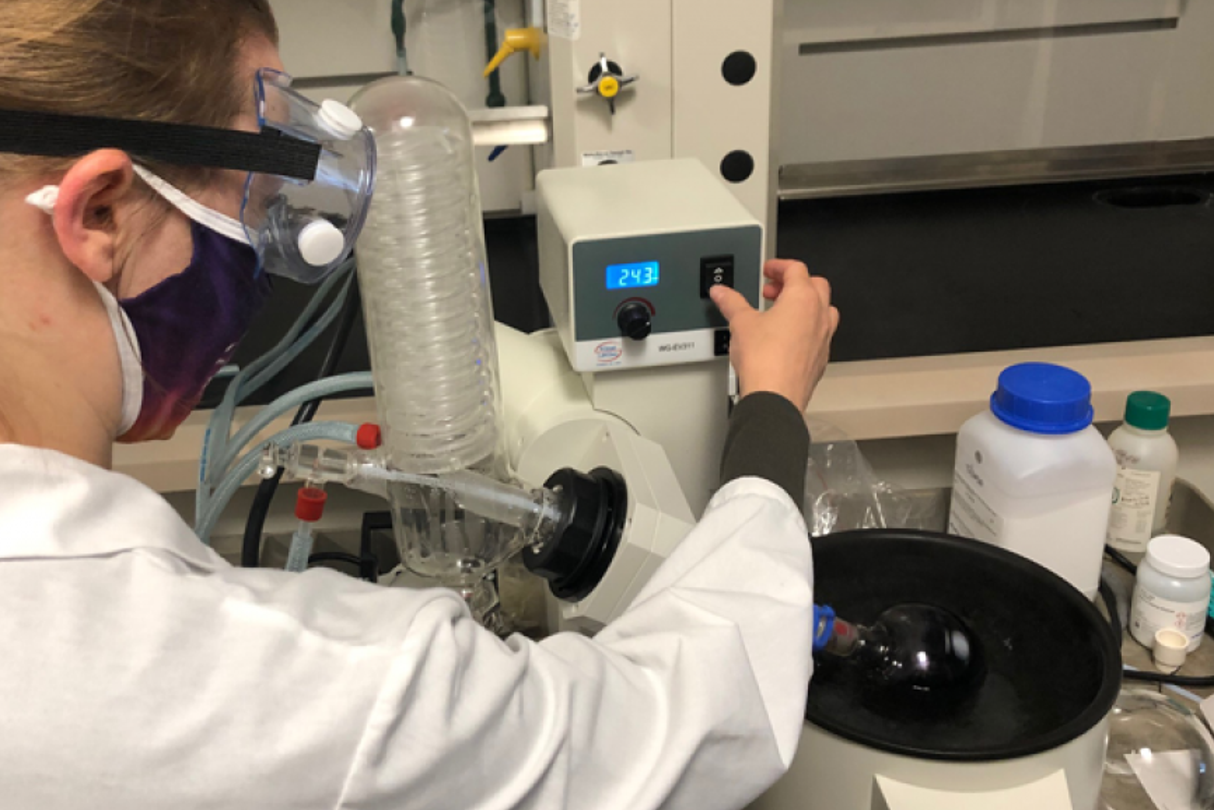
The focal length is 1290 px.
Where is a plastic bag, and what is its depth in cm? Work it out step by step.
Position in the image: (860, 491)
Opposite edges: (807, 467), (945, 529)
Span in pixels = √((945 − 807)² + (529 − 467)²) = 151 px
True span ≈ 12.6 cm
Distance from the camera = focal length × true span / span in pixels = 1290 × 12.6 / 151 = 107.6 cm
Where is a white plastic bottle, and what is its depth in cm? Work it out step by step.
Position in the image: (1036, 472)
Opposite edges: (1020, 365), (1081, 590)
Span in pixels = √((1081 − 1020)² + (590 − 365)²) = 233 px
True span ≈ 16.7 cm
Distance from the camera = focal length × true span / span in pixels = 1290 × 16.7 / 233 = 92.5 cm
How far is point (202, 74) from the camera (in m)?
0.65
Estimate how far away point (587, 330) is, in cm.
84.6
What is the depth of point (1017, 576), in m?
0.80
